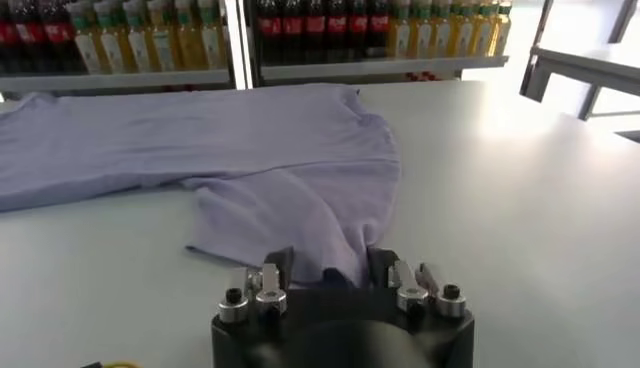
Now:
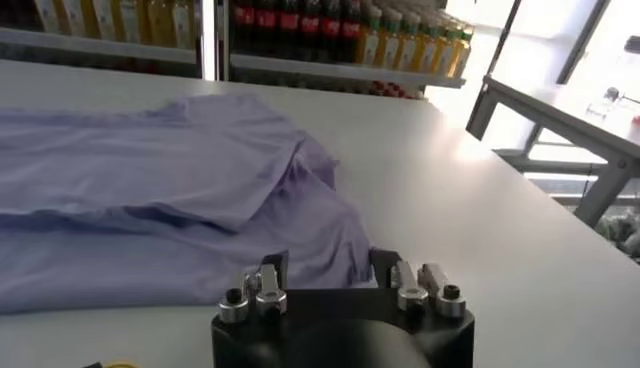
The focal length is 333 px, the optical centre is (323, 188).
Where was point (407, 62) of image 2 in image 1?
[442, 48]
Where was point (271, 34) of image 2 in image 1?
[299, 41]
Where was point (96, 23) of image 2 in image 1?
[133, 58]
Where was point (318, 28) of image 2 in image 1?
[345, 27]
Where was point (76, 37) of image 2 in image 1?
[116, 74]
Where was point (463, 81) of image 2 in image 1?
[506, 58]
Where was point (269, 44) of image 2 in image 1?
[298, 51]
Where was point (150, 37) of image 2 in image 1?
[183, 63]
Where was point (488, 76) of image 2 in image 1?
[536, 47]
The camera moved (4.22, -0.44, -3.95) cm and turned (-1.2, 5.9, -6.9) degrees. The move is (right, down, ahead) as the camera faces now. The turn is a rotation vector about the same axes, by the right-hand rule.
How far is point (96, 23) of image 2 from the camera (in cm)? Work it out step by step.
In image 1: (133, 58)
Lens distortion: small
Corrected for the turn = (133, 58) rotated by (1.2, -5.9, 6.9) degrees = (102, 15)
Shift in y = 15 − 23 = -8 px, too small to triangulate
Depth ≈ 99.0 cm
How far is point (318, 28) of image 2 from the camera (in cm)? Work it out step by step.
In image 1: (345, 27)
Lens distortion: small
Corrected for the turn = (345, 27) rotated by (1.2, -5.9, 6.9) degrees = (331, 21)
Shift in x = 331 − 318 = 13 px
Pixels from centre = 331 − 323 = 8 px
Depth = (focal length × move right − pixels from centre × move ahead) / shift = (333 × 4.22 − 8 × (-3.95)) / 13 = (1405.26 − (-31.6)) / 13 = 1436.86 / 13 = 110.5 cm
